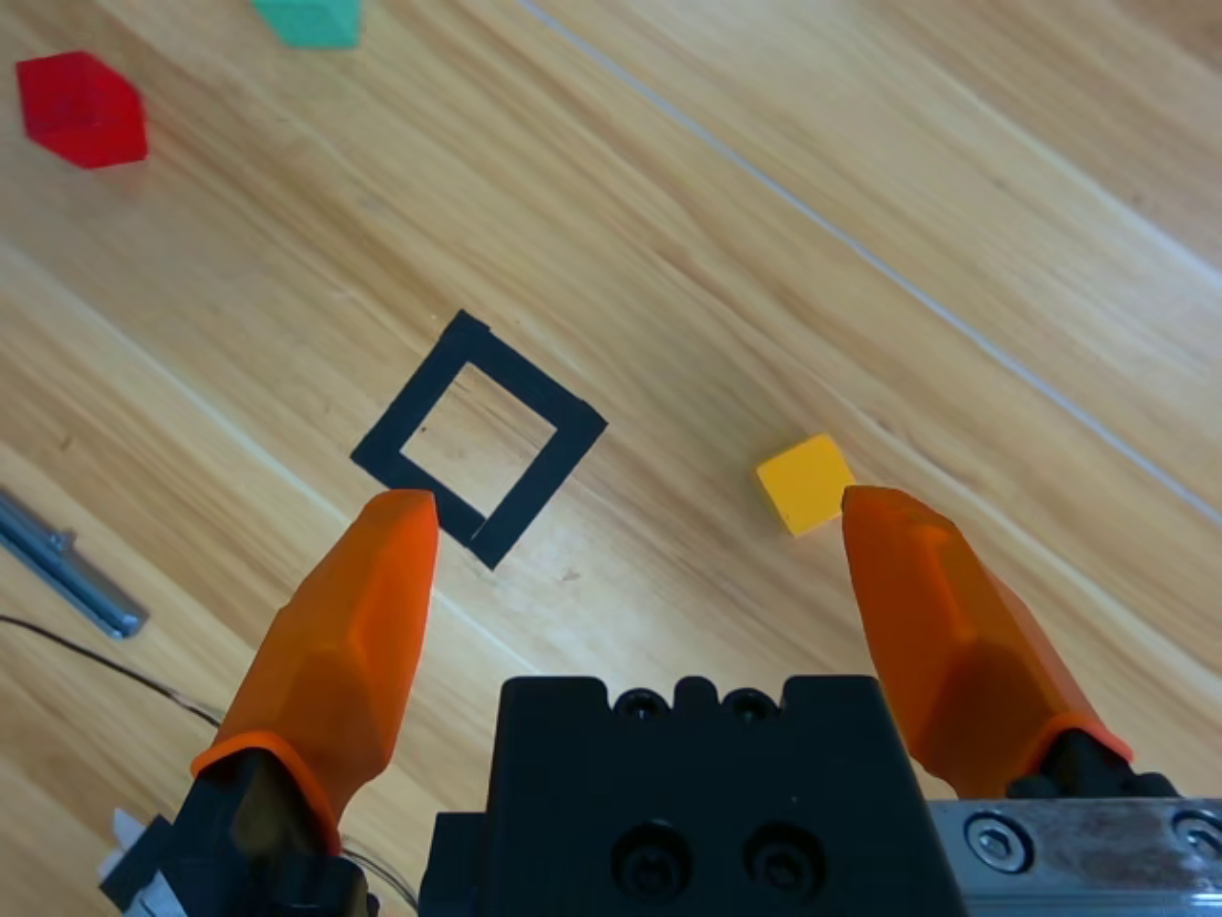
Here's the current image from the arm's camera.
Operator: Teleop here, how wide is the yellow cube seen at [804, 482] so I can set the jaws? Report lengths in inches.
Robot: I'd estimate 1.6 inches.
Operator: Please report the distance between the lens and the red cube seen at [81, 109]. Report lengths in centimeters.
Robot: The red cube seen at [81, 109] sits about 38.3 centimeters away.
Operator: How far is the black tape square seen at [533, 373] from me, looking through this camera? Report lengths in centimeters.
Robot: The depth is 40.8 centimeters.
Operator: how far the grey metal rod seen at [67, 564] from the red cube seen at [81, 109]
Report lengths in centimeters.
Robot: roughly 24.1 centimeters
